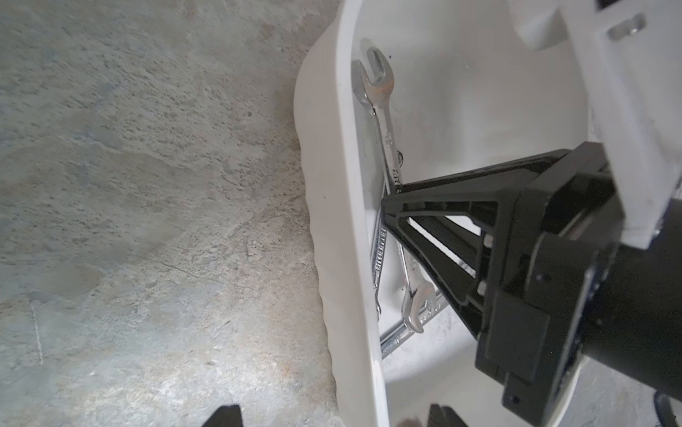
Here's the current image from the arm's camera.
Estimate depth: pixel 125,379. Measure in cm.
The depth is 14.0 cm.
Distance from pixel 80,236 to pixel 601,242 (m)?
Estimated: 0.174 m.
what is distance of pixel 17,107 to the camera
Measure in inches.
It's about 4.6 in away.
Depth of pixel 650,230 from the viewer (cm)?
I'd estimate 9.1 cm.
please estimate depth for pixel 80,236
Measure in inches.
Depth: 5.1 in.
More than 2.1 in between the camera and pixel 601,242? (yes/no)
Yes
